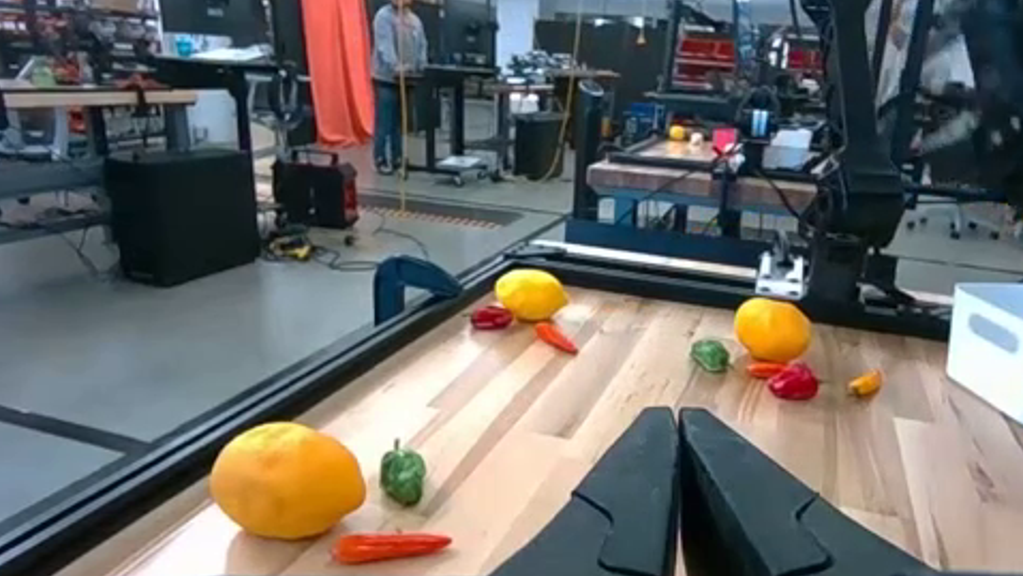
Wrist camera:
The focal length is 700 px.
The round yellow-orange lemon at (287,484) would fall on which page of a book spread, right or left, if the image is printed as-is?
Left
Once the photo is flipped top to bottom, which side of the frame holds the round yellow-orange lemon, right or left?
Left
